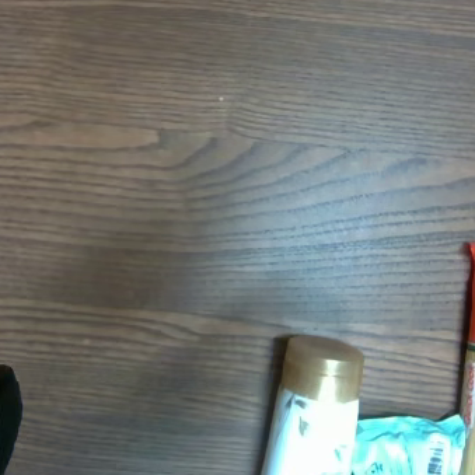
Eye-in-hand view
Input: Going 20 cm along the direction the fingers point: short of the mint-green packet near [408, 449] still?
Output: no
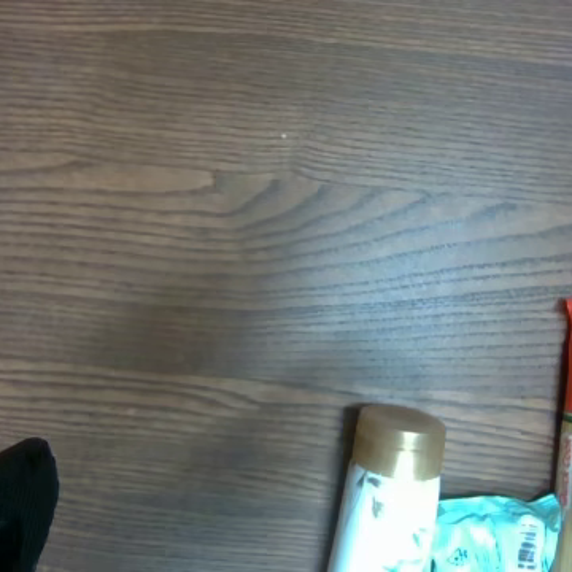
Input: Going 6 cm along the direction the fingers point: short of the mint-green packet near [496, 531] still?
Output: yes
